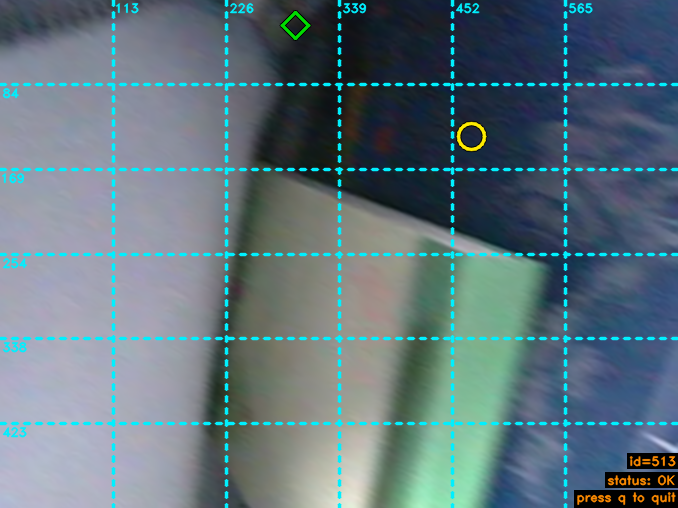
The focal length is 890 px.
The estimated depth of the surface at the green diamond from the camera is 273 millimeters.
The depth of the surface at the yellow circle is 205 millimeters.
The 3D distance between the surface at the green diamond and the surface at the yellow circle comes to 90 millimeters.
